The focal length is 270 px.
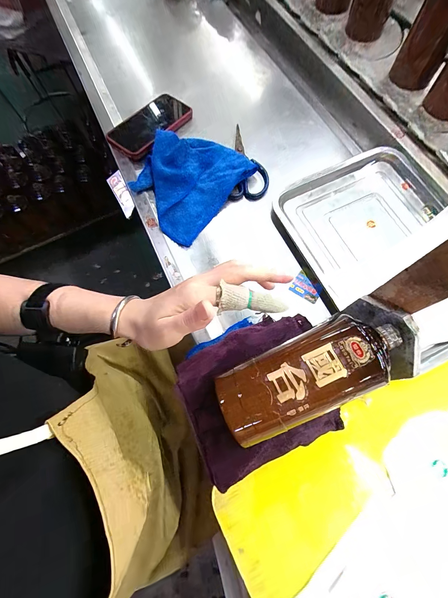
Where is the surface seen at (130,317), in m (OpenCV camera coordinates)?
(-0.096, 0.019, 0.275)

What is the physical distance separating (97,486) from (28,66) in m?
1.674

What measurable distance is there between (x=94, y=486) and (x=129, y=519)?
0.186 feet

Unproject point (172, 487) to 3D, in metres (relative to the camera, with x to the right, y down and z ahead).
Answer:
(-0.079, 0.286, 0.408)

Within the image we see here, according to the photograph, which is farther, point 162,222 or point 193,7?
point 193,7

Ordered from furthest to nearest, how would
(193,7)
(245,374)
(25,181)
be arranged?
(25,181)
(193,7)
(245,374)

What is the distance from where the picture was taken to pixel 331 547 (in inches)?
11.72

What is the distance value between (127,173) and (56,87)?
1.456 meters

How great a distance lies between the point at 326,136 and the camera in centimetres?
53.9

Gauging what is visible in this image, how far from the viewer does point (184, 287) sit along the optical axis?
0.256 meters

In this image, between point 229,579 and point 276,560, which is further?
point 229,579

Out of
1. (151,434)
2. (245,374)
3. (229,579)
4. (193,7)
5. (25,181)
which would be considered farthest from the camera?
(25,181)

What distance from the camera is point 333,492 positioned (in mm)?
320

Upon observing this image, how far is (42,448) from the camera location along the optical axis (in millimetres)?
189

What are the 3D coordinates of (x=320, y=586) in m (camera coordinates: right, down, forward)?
(0.103, 0.306, 0.286)

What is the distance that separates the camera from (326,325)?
0.933ft

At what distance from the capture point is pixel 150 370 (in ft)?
1.538

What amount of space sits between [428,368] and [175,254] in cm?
40.1

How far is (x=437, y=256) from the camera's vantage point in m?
0.219

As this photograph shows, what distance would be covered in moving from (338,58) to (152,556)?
0.947 m

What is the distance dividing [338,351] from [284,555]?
242 mm

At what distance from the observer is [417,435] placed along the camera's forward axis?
1.115 ft
